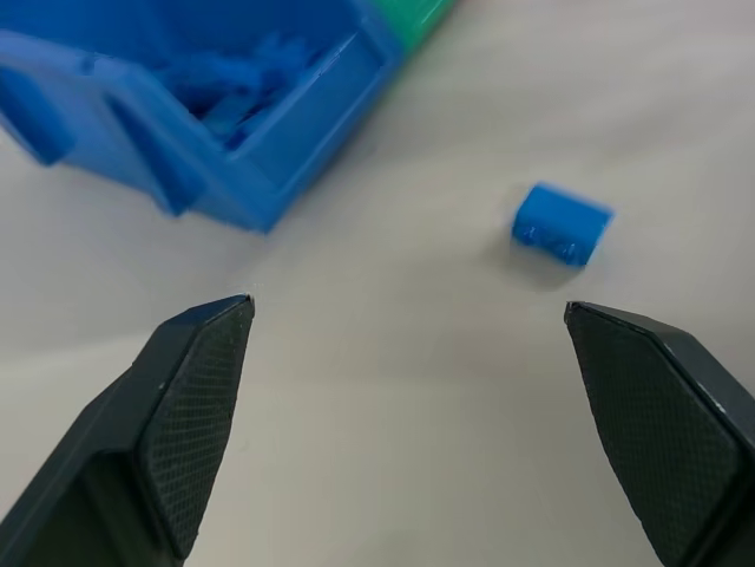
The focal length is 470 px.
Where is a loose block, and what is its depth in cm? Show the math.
Position in the image: (563, 222)
Edges: (519, 207), (598, 242)
Size in pixels = √((598 - 519)² + (242 - 207)²) = 86 px
Real size ≈ 3.2 cm
Depth = focal length × real size / size in pixels = 470 × 3.2 / 86 = 17.5 cm
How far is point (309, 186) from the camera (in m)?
0.227
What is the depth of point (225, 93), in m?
0.244
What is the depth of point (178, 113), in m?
0.159
